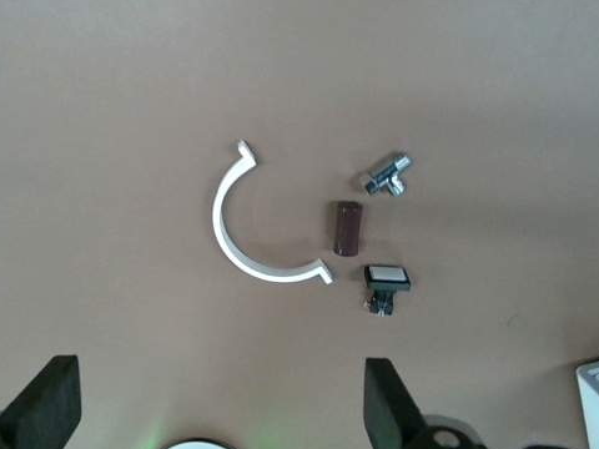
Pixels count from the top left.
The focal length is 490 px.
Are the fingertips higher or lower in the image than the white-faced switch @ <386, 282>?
lower
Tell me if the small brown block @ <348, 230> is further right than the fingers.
yes
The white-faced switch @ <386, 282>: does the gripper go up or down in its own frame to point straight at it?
down
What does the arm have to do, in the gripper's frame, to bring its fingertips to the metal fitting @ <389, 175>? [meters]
right 0.164, then up 0.059, then forward 0.384
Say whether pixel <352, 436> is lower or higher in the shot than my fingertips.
lower
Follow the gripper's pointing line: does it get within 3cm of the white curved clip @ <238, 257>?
no
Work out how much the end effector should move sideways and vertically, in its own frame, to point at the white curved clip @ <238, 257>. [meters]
left 0.007, then down 0.041
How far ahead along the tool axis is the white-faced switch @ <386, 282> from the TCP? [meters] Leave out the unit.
0.401
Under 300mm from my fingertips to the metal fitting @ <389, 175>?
no
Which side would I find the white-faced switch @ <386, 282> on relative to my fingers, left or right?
right
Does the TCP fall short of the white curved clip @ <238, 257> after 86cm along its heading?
no
